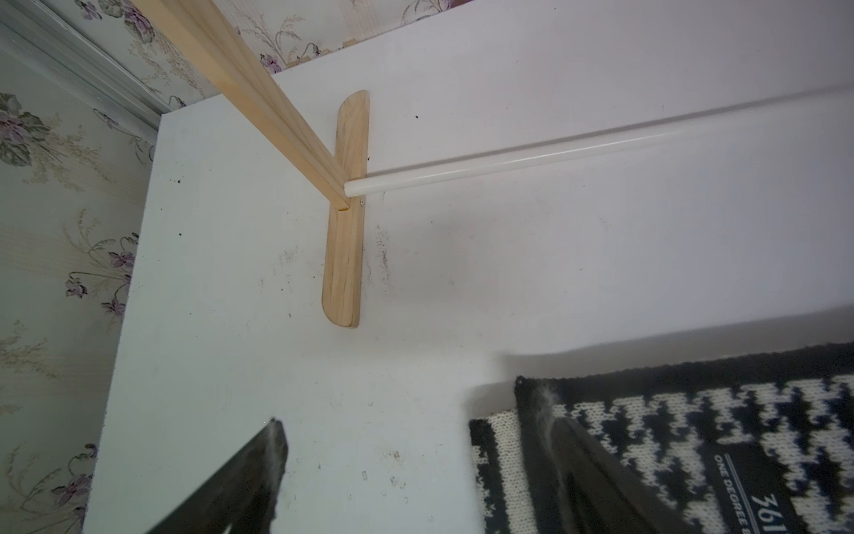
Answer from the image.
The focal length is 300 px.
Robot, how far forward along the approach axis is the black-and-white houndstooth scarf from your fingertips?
4.2cm
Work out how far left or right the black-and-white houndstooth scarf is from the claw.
right: 18.3cm
